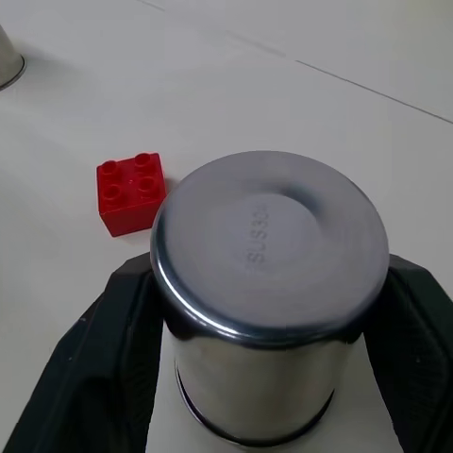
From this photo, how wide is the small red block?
3.1 centimetres.
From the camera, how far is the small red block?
17.3 centimetres.
